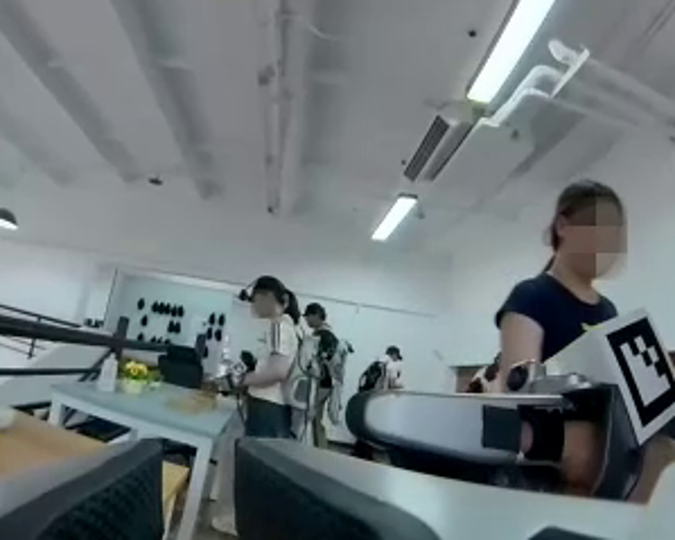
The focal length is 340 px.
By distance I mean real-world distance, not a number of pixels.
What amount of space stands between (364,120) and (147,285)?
156.89 inches

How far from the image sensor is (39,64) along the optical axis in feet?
7.42

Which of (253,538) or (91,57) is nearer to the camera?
(253,538)

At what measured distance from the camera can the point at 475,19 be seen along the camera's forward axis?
2248 mm

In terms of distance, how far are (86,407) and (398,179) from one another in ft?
13.62

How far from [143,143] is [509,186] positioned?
4.51 m

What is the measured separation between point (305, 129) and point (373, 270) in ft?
8.51

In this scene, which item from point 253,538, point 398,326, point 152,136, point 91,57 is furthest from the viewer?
point 398,326

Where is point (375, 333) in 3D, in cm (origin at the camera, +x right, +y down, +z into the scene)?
(59.6, 94.5, 535.8)

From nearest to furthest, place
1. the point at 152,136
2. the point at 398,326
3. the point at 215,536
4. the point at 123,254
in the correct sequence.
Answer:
the point at 215,536 → the point at 152,136 → the point at 123,254 → the point at 398,326

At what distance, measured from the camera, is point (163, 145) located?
390.2cm

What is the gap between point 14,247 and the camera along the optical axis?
385.2cm

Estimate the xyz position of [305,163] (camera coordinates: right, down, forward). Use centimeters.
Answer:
(-34.4, -131.7, 421.6)

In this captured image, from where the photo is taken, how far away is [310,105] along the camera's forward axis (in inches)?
127.63

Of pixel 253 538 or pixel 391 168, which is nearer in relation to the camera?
pixel 253 538

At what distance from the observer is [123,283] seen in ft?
15.32

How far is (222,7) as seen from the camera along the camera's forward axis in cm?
219.3

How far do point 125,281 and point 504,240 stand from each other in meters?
5.53

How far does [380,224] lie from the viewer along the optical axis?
4250 mm

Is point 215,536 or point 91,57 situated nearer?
point 215,536

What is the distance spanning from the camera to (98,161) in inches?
159.16

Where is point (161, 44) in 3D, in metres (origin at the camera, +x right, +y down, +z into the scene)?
(-1.403, -2.084, 2.444)

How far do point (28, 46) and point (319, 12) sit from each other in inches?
111.19
